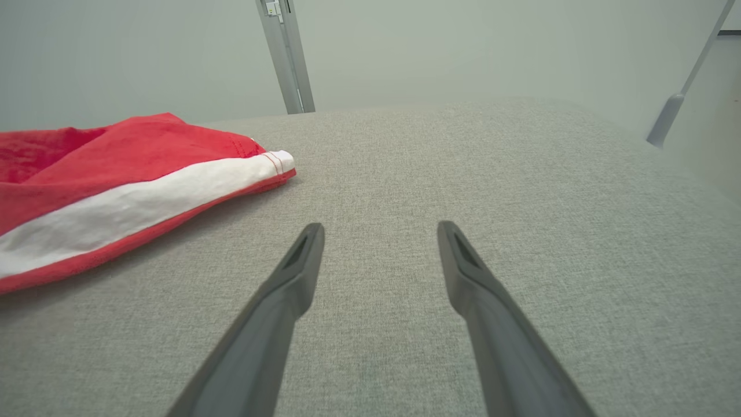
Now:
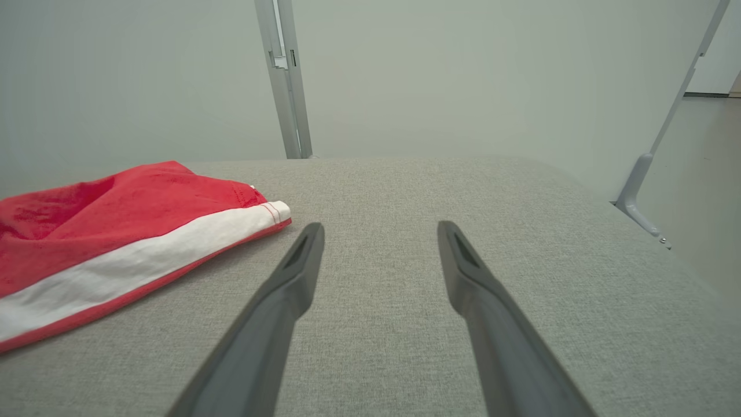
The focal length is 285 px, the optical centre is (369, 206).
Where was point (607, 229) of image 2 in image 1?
[648, 166]
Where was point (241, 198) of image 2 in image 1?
[240, 150]
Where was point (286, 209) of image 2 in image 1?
[289, 159]
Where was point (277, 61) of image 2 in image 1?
[268, 6]
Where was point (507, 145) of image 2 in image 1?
[526, 89]
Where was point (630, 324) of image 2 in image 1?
[682, 264]
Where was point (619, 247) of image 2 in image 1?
[663, 183]
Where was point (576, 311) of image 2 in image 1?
[621, 253]
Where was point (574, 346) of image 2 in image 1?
[621, 289]
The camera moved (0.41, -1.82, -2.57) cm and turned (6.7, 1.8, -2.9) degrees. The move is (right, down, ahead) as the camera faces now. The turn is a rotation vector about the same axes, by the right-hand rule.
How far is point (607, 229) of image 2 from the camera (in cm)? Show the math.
Match in image 1: (648, 166)
Lens distortion: too large to triangulate
Estimated depth ≈ 29.4 cm
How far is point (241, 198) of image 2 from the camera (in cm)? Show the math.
Match in image 1: (240, 150)
Lens distortion: small
With the camera's turn undone = (240, 150) rotated by (-6.7, -1.8, 2.9) degrees = (234, 177)
Parallax in y = 177 - 198 = -21 px
Pixels from centre = 177 - 206 = -29 px
Depth = (focal length * move down - pixels from centre * move ahead) / parallax = (285 * (-1.82) - (-29) * (-2.57)) / (-21) = (-518.7 - 74.53) / (-21) = -593.23 / (-21) = 28.2 cm
